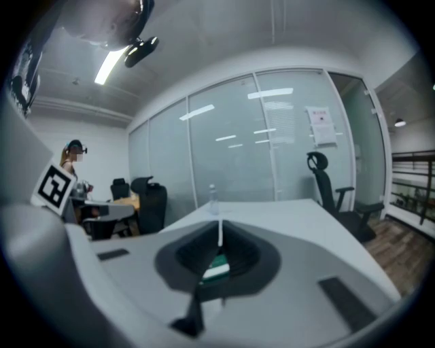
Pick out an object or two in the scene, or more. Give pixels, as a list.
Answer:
- pack (216, 267)

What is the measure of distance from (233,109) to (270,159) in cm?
80.6

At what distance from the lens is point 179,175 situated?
5.224ft

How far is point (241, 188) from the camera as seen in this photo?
1234mm

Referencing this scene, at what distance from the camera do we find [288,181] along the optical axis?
40.16 inches

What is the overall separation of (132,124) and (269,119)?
11.389 feet

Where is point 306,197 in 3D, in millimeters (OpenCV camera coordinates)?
(993, 287, 944)

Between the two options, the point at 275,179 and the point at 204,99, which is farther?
the point at 204,99

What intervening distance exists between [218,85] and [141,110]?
2.214 meters

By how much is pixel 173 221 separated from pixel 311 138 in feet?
8.041

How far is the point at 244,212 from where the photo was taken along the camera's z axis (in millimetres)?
715

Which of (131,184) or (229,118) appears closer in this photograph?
(131,184)

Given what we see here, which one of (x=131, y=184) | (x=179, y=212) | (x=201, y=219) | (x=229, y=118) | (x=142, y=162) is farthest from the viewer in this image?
(x=142, y=162)

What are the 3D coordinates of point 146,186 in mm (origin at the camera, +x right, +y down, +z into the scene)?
(-546, 107, 669)

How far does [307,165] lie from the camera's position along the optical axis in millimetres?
934

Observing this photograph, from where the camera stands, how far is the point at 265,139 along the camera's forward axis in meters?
1.092

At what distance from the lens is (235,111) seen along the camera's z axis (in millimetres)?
1205

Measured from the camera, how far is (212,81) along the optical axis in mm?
1315
